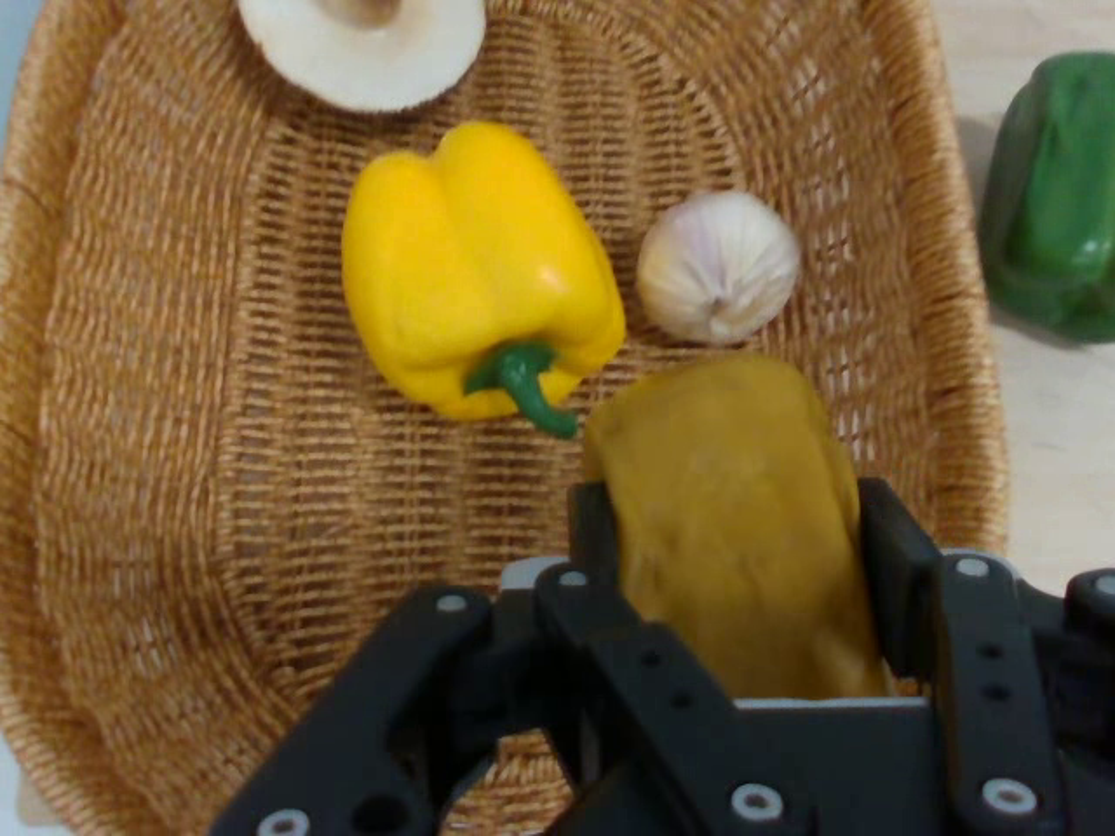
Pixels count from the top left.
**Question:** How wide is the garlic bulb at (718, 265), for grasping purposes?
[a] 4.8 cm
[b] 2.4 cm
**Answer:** [a]

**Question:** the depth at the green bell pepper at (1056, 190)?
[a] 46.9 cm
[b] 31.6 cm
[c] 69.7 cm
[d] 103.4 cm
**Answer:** [b]

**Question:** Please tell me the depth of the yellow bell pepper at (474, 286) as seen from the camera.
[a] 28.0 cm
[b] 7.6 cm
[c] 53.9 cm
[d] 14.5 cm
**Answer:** [a]

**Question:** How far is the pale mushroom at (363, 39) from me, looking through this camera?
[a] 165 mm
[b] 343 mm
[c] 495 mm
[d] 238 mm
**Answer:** [b]

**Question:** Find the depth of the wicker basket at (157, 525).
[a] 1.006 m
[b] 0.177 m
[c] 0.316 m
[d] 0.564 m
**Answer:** [c]

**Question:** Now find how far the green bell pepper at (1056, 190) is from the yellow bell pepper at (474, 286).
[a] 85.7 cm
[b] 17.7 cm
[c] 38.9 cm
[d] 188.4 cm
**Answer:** [b]

